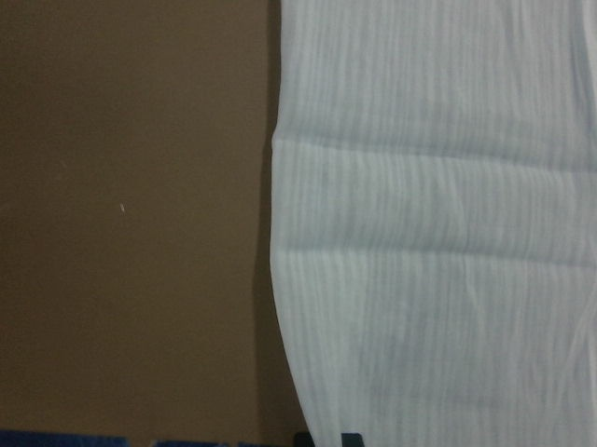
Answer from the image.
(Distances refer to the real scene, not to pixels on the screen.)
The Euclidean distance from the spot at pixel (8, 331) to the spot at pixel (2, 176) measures 0.053 m.
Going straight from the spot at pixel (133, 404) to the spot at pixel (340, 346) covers 0.075 m.
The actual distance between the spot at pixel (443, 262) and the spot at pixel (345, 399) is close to 0.065 m.
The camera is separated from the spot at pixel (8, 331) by 0.144 m.
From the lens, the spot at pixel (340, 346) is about 0.162 m away.
